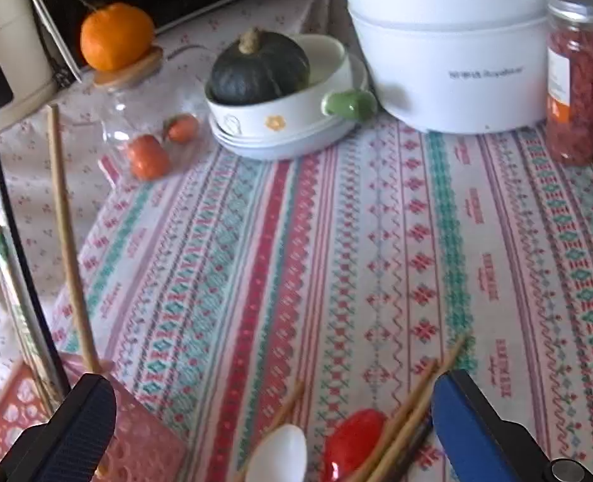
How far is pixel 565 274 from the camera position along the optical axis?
289 millimetres

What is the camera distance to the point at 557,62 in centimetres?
30.4

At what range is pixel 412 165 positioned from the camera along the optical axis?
412mm

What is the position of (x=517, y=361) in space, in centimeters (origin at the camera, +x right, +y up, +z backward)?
(13.8, -7.4, -25.9)

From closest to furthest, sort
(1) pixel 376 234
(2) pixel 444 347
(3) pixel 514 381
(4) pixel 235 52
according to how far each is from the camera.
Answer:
(3) pixel 514 381
(2) pixel 444 347
(1) pixel 376 234
(4) pixel 235 52

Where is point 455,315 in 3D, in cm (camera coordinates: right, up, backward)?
(10.7, -5.0, -29.7)

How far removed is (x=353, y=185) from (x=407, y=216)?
6.8 centimetres

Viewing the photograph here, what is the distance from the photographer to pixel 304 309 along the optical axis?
336 millimetres

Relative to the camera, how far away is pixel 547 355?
10.00 inches

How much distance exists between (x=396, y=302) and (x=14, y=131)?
1.937ft

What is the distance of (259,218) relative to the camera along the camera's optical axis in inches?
16.50

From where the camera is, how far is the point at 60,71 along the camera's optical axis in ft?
2.03

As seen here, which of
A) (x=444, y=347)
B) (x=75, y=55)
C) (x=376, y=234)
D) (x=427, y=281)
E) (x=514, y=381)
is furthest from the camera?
(x=75, y=55)

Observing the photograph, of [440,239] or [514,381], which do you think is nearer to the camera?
[514,381]

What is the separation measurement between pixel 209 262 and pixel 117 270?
101mm

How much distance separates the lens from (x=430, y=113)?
0.41m

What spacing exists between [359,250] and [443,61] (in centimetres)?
17.5

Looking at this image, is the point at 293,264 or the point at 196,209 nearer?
the point at 293,264

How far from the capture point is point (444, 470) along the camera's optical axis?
0.745 ft

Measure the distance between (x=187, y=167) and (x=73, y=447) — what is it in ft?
1.50

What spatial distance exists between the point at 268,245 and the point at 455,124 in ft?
0.67

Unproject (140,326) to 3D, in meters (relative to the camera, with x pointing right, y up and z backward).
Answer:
(-0.128, -0.070, -0.363)

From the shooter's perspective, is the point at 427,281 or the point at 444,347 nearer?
the point at 444,347
